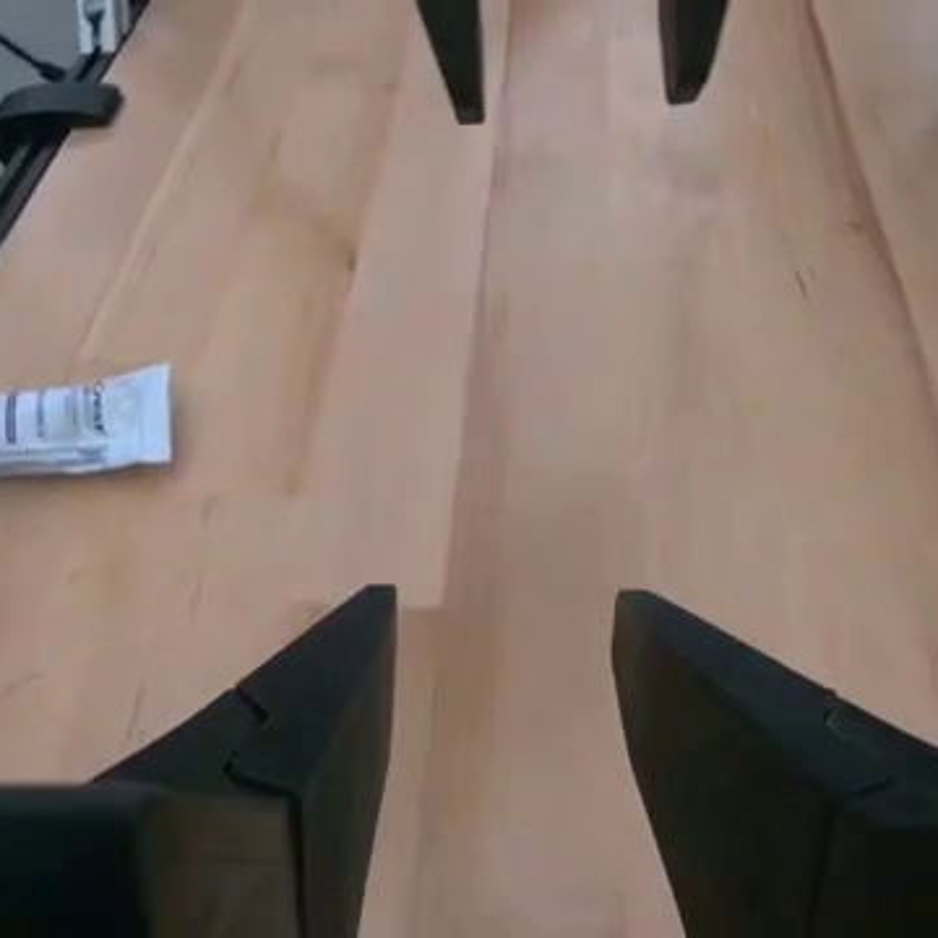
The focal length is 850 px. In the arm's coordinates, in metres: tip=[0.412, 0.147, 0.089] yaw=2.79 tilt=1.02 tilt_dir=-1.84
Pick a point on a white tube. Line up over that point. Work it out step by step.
White tube: at (87, 428)
Going straight down, the gripper lands at: (546, 833)
Error right in the picture ≈ -0.129 m
Error up in the picture ≈ 0.114 m
Picture right, in the arm's axes = (cos(yaw), sin(yaw)) = (cos(2.79), sin(2.79)) = (-0.939, 0.344)
Picture up, in the arm's axes = (-sin(yaw), cos(yaw)) = (-0.344, -0.939)
Move = error right × picture right + error up × picture up = -0.129 × (-0.939, 0.344) + 0.114 × (-0.344, -0.939) = (0.082, -0.151) m
Goal = tip + move = (0.412, 0.147) + (0.082, -0.151) = (0.494, -0.004) m
Length of the move = √(0.082² + (-0.151)²) = 0.172 m
Lined up before moving (within 0.02 m)? 0.172 ≥ 0.02, so no
